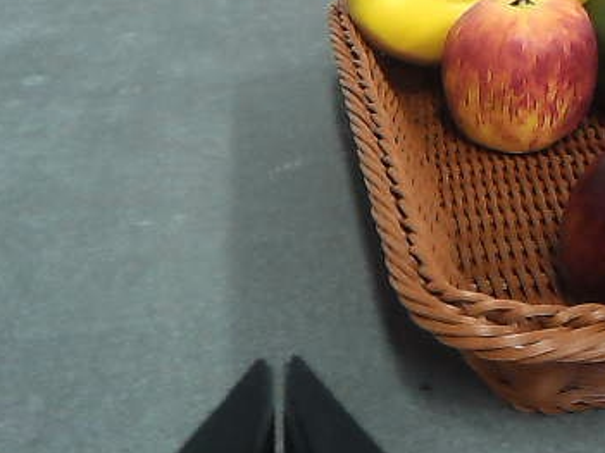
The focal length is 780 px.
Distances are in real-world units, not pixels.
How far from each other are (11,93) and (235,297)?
0.271 m

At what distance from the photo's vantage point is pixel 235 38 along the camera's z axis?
553 millimetres

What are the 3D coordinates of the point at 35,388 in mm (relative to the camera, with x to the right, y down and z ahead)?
(-98, 59, 288)

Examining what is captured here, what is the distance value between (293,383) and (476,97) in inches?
10.54

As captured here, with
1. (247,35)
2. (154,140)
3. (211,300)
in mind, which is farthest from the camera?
(247,35)

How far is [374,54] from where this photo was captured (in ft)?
1.317

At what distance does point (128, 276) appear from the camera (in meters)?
0.337

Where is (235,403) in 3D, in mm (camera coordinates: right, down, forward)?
(-9, 24, 106)

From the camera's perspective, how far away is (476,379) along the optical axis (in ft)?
0.906

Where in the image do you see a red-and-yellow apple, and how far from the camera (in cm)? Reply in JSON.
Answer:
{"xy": [521, 69], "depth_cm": 33.8}

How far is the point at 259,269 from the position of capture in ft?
1.100

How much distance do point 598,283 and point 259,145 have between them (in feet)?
0.678

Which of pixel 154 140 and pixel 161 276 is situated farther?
pixel 154 140

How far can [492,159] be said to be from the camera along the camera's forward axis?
1.219ft

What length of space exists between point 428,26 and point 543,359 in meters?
0.224

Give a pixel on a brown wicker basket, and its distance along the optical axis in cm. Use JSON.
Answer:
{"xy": [405, 195], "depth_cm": 26.1}

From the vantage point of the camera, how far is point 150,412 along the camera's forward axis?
10.83 inches

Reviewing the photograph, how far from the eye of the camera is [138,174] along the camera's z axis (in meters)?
0.407

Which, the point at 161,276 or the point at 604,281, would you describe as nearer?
the point at 604,281
